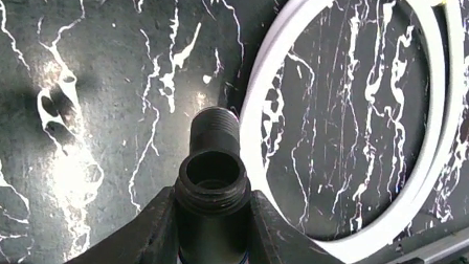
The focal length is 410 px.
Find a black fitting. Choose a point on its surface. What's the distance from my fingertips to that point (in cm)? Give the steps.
Where the fingertips would meet: pixel (211, 196), depth ≈ 14.9 cm
Black fitting: pixel (205, 206), depth ≈ 11.9 cm
Forward = object depth - fingertip depth = 11.9 - 14.9 = -3.0 cm
Right of the fingertips ≈ -0.1 cm
Down from the fingertips ≈ -0.1 cm
Straight-line distance = √(forward² + right² + down²) = √((-3.0)² + (-0.1)² + (-0.1)²) = 3.0 cm
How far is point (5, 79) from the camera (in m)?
0.226
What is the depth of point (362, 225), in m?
0.436
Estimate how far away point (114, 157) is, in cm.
27.0
